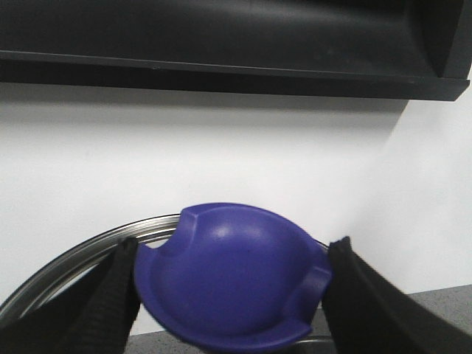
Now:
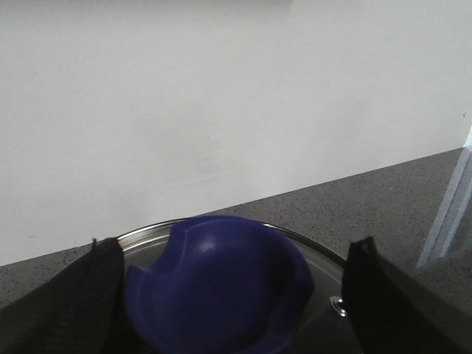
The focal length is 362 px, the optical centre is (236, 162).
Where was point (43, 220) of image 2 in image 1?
hidden
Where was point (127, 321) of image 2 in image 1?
on the gripper
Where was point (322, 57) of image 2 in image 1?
[412, 183]
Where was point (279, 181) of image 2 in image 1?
hidden
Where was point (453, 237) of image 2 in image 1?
out of view
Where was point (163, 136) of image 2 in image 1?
hidden
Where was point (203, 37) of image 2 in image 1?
[313, 164]
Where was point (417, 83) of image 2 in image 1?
out of view
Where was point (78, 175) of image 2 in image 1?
hidden
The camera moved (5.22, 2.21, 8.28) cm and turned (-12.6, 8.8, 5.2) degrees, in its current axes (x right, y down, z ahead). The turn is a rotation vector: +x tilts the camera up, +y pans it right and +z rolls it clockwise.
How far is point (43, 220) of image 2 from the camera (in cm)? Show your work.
Match in image 1: hidden, so can't triangulate
Depth: about 36.2 cm
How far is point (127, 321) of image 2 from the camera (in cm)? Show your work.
Match in image 1: it moves with the camera, so can't triangulate
Depth: about 10.6 cm
